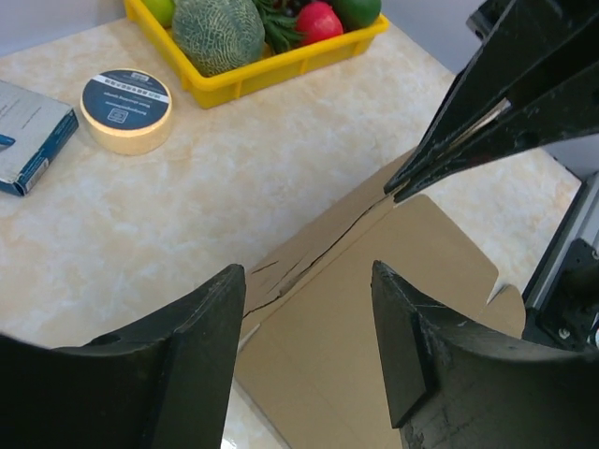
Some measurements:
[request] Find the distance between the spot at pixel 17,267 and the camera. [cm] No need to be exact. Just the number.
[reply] 36
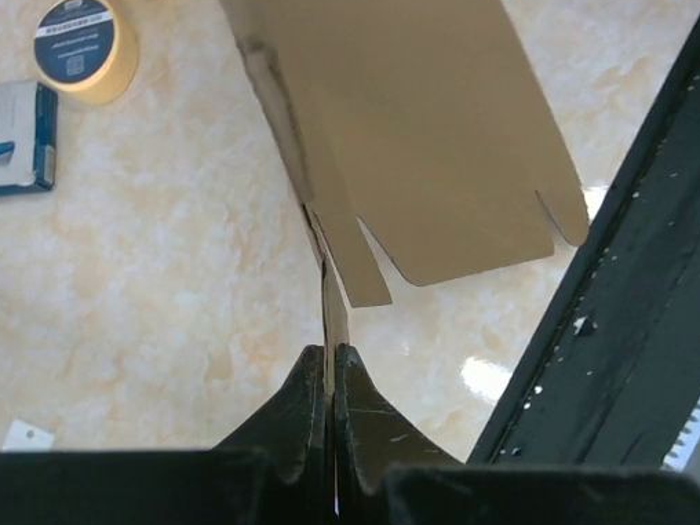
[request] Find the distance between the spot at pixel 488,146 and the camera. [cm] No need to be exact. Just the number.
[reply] 47
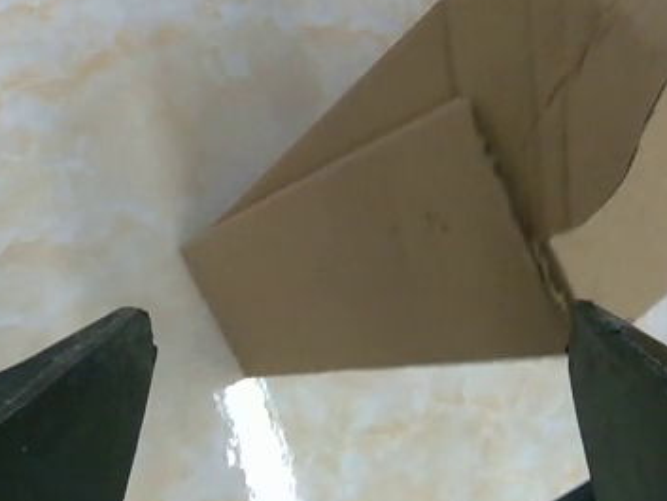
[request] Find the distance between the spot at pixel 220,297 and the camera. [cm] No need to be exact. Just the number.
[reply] 29
